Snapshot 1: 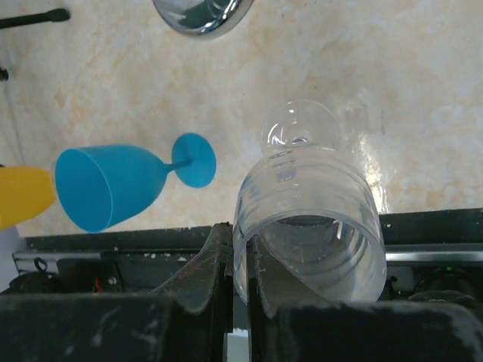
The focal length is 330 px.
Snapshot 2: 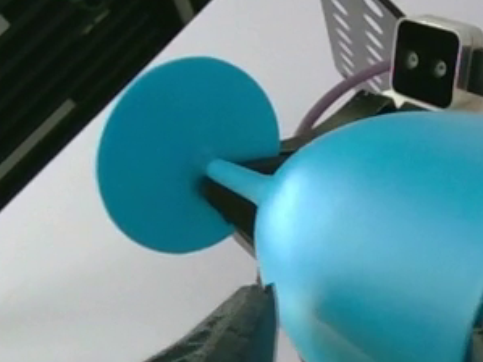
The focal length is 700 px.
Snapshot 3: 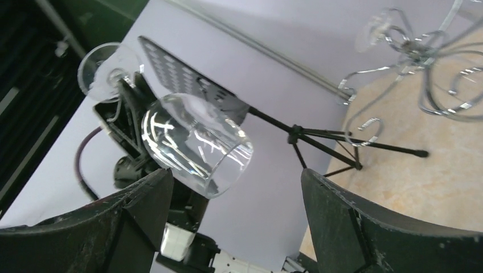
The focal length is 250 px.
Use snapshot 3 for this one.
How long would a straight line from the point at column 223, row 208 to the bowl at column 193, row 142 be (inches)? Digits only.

30.4

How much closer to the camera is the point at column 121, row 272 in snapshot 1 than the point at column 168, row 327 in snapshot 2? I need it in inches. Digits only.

13.1

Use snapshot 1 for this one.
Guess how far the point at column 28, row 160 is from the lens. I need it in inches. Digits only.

26.2

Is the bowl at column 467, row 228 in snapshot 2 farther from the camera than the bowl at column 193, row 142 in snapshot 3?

No.

